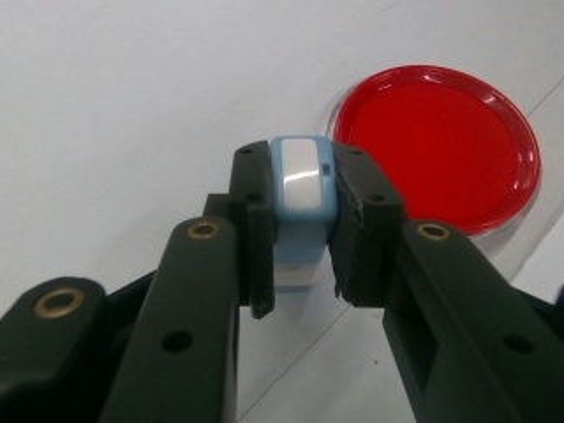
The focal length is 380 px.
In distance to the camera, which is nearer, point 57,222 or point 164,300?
point 164,300

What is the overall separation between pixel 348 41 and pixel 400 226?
0.13 metres

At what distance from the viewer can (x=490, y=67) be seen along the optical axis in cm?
17.9

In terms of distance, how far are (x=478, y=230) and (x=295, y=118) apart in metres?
0.08

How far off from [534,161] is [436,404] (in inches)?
4.45

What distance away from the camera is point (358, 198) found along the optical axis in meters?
0.08

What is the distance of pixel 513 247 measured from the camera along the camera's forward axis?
0.14 meters

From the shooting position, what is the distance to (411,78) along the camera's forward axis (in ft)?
0.51

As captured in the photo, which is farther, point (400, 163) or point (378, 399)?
point (400, 163)

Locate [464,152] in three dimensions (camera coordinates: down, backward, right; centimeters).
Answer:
(-2.2, -14.3, 6.7)

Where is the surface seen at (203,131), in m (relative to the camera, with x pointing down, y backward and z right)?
(-0.034, -0.159, -0.033)

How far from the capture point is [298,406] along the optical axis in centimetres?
11.7

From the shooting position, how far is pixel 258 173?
9.5cm

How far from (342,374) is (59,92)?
0.540ft

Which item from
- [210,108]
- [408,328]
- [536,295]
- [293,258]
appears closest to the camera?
[408,328]

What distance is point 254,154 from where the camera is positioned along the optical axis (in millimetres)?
105

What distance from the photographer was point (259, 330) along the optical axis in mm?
126
